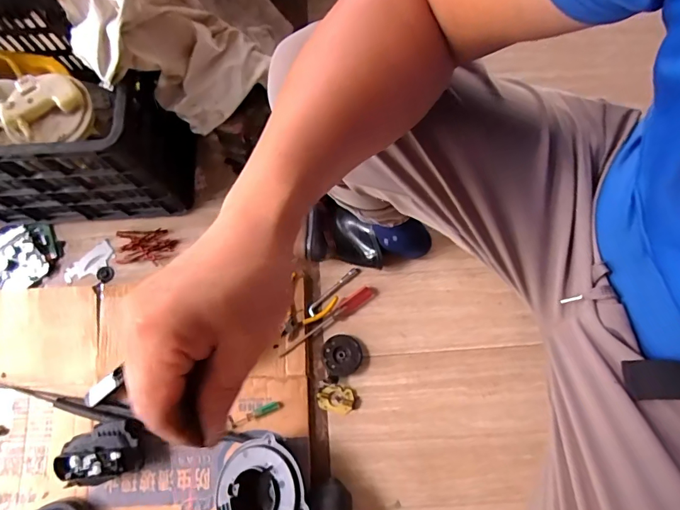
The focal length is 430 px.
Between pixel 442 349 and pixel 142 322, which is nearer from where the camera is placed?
pixel 142 322

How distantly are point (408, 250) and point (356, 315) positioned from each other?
151mm

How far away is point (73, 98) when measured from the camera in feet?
1.964

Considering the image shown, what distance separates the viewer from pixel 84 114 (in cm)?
61.0

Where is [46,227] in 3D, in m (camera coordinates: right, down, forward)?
(-0.567, -0.053, 0.825)

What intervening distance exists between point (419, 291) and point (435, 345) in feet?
0.328

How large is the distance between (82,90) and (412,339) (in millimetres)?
648

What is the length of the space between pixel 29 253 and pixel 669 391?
968 millimetres

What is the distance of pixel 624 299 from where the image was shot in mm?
366

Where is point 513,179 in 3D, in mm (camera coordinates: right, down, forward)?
(170, -74, 418)

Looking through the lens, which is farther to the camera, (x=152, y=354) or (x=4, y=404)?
(x=4, y=404)

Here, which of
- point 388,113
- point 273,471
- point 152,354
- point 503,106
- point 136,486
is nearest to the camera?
point 152,354

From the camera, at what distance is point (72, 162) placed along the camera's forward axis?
62.4 centimetres

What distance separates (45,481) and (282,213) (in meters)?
0.777

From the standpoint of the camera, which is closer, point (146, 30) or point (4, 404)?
point (146, 30)

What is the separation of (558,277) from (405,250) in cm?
34.2

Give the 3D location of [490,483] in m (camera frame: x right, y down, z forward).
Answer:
(0.248, 0.378, 0.705)

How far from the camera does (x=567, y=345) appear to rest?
0.407 m

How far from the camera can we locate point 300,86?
278 mm

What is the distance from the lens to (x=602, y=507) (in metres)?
0.332

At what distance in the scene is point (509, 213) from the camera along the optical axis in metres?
0.426

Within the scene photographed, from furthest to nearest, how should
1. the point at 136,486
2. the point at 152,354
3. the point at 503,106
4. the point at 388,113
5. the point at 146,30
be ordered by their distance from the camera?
the point at 136,486 → the point at 146,30 → the point at 503,106 → the point at 388,113 → the point at 152,354

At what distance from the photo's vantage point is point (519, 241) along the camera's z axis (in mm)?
430
